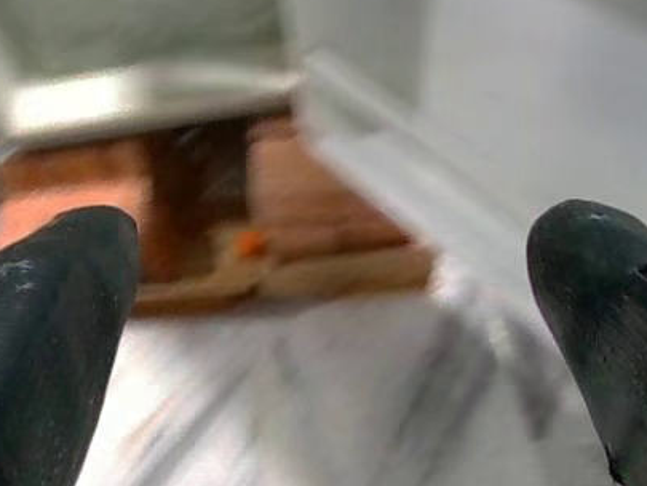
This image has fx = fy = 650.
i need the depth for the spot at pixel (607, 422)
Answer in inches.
About 3.3 inches.
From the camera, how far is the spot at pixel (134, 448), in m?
About 0.778 meters.
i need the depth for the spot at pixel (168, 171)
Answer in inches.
About 36.2 inches.
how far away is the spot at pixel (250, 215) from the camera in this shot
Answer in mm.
About 944 millimeters.
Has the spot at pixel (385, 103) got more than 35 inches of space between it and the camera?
No.
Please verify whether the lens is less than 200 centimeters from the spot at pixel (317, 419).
Yes.
